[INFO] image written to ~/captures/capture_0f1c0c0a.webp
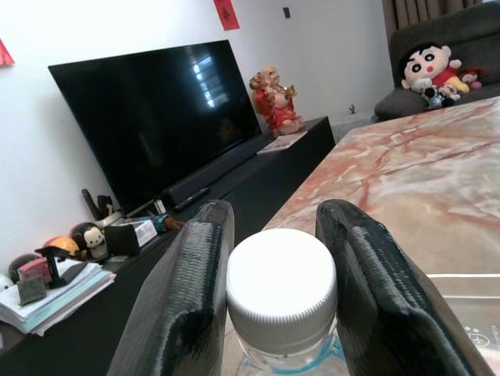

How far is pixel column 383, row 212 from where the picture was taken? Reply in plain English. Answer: 0.403 m.
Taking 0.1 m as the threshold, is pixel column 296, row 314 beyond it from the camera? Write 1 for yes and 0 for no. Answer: 0
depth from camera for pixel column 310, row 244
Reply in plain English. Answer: 0.082 m or so.
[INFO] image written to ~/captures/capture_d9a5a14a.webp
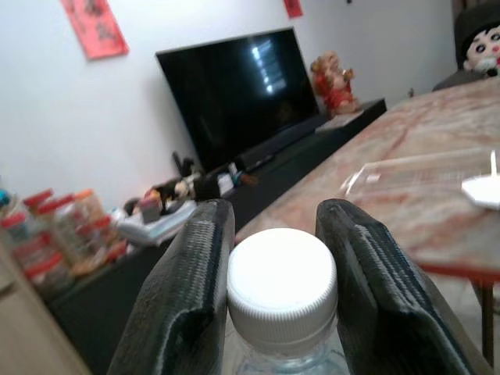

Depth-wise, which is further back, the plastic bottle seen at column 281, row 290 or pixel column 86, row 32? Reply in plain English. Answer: Pixel column 86, row 32, by depth.
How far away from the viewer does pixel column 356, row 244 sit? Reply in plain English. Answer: Around 0.069 m.
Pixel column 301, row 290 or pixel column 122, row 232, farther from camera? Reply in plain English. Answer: Pixel column 122, row 232 sits farther back.
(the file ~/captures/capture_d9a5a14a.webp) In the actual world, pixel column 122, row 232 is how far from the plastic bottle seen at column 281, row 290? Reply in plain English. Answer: About 1.195 m, straight-line.
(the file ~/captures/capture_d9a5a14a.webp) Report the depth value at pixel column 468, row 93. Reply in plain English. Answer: Roughly 0.771 m from the viewpoint.
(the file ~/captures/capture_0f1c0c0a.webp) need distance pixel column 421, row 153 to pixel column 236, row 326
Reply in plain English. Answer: Roughly 0.553 m in a straight line.
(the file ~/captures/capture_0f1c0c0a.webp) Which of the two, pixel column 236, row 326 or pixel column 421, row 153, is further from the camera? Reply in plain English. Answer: That would be pixel column 421, row 153.
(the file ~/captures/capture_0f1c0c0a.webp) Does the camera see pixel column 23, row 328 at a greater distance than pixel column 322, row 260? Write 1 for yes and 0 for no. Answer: 1
